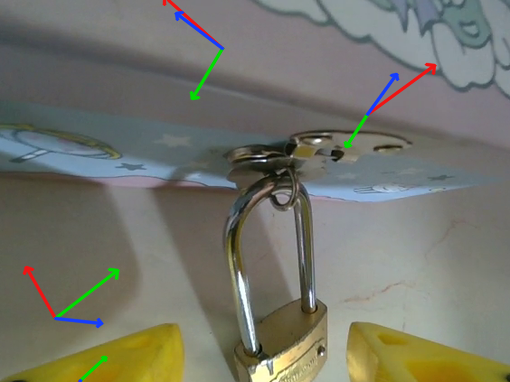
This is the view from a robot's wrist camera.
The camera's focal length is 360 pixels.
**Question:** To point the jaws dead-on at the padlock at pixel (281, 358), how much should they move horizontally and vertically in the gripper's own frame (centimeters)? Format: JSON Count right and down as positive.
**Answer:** {"right_cm": 0.4, "down_cm": 0.6}

